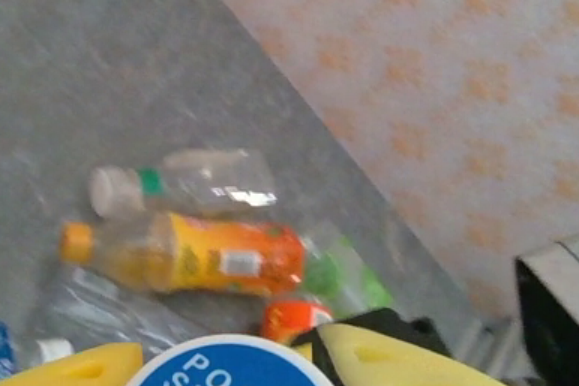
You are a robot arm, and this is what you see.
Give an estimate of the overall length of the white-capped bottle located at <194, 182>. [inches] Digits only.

6.6

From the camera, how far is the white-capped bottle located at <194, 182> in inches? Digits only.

19.8

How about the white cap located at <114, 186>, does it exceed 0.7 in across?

Yes

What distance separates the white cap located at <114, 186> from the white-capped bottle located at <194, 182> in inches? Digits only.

2.8

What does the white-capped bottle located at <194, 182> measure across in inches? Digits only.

2.2

